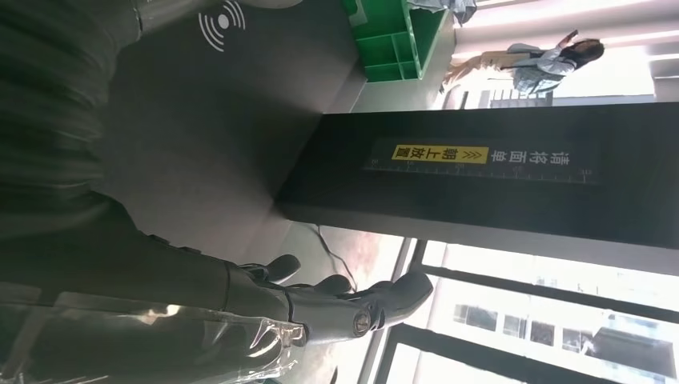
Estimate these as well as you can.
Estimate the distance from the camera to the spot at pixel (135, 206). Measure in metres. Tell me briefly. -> Estimated at 0.233 m.
